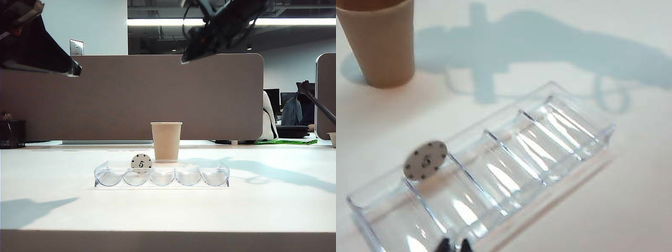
How long would a straight line from the surface at (369, 3) to the paper cup @ (375, 31) be? (Unit: centimetres) Roughly is fine.
6 cm
How long would a straight line from the surface at (511, 70) to the surface at (407, 5) be? (Unit: centimetres) Roughly is fine.
13 cm
How long would a straight line from the surface at (609, 243) to the surface at (635, 131) be? (Unit: centimetres) Roughly is fine.
12 cm
How long would a straight line from the surface at (670, 203) to the surface at (342, 154) be? (Unit: centimetres) Roughly is fine.
27 cm
